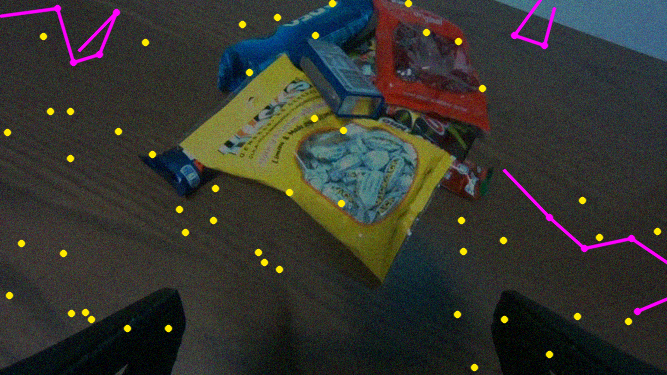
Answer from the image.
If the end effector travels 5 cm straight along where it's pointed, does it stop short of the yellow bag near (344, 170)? yes
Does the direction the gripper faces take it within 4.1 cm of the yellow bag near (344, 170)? yes
